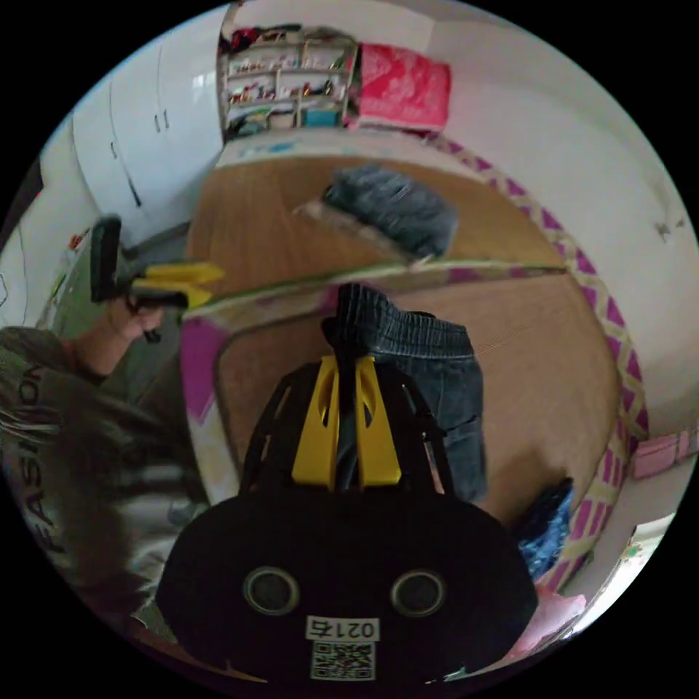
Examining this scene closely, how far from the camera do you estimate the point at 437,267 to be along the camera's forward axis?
22.7 cm

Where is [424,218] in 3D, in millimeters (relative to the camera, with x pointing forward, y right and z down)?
(226, 99, -179)

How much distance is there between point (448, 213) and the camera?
0.253 m

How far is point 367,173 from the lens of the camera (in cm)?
19.6

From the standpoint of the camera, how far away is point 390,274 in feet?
0.620

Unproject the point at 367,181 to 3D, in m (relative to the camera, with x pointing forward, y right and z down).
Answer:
(0.194, 0.021, -0.206)

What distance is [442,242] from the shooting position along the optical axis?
0.774ft

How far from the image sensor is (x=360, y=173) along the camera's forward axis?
7.63 inches

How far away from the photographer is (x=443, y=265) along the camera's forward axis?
0.754 ft

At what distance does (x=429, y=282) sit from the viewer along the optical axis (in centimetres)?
21.6

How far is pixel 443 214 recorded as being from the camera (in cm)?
24.6
